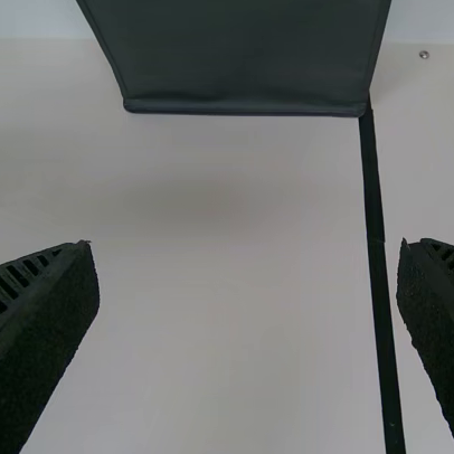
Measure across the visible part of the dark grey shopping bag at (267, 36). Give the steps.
Actual size ≈ 28.7 cm
Opposite edges: (96, 36), (381, 36)
Size in the image = 381 − 96 = 285 px
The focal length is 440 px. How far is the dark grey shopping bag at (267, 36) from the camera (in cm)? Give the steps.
Distance from the camera = focal length × actual size / size in the image = 440 × 28.7 / 285 = 44.3 cm
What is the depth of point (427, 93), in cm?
55.6
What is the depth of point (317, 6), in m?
0.404
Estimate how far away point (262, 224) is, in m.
0.474
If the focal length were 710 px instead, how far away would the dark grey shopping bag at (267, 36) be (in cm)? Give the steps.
Distance from the camera = focal length × actual size / size in the image = 710 × 28.7 / 285 = 71.5 cm
